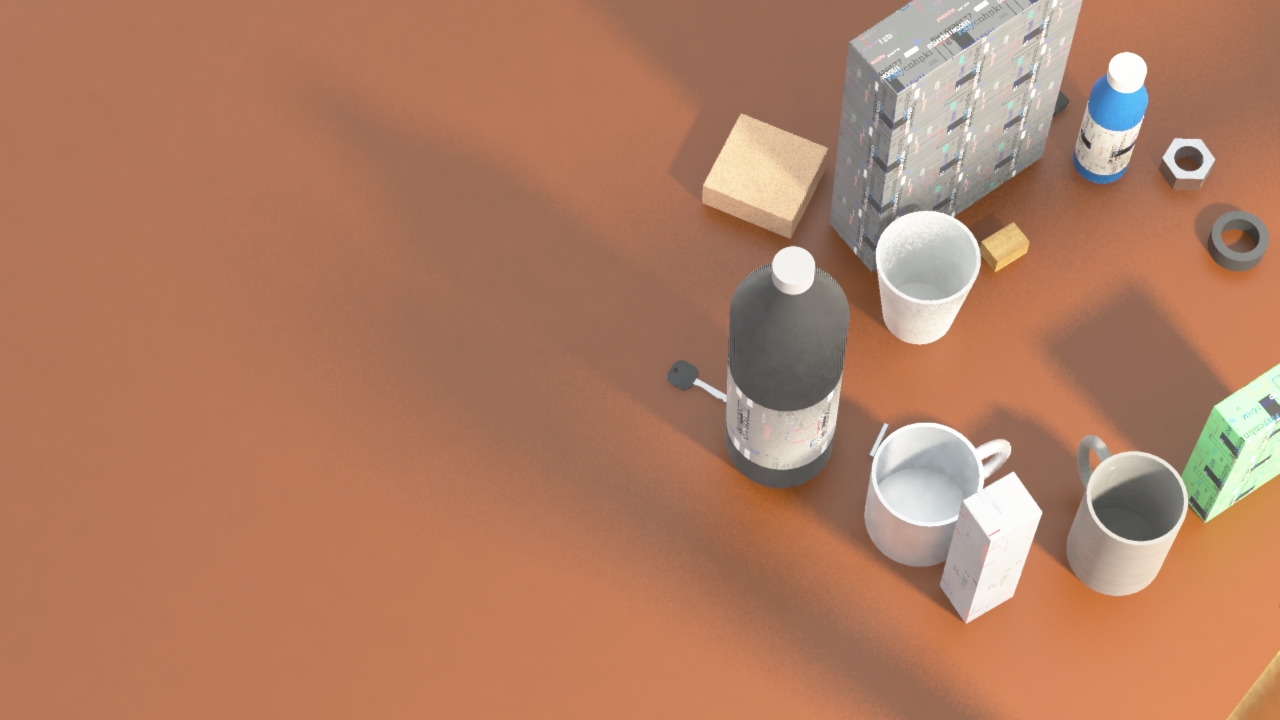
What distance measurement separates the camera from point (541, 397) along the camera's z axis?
208.4 centimetres

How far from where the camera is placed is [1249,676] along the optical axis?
197.3 cm

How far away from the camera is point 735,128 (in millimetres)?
2150

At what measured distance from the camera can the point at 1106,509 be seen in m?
2.029

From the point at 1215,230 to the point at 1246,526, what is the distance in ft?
0.847

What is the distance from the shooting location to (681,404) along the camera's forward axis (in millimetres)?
2079

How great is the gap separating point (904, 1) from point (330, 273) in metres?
0.562

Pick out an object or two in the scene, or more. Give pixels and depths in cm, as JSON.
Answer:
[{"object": "box", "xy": [944, 108], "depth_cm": 194.2}, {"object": "bottle", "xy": [785, 370], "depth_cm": 183.9}]

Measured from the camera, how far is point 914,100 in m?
1.891

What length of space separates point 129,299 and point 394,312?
22.4 centimetres

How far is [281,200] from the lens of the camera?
2.165 m

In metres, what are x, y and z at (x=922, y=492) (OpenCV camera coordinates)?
(0.228, 0.107, 2.038)

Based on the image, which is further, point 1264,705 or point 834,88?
point 834,88

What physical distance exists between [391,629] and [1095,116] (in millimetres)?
708

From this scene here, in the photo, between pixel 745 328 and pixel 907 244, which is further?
pixel 907 244

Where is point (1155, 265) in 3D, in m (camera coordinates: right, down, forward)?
(0.433, -0.079, 2.125)

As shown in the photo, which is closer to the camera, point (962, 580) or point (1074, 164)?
point (962, 580)

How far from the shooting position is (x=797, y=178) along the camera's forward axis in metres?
2.129
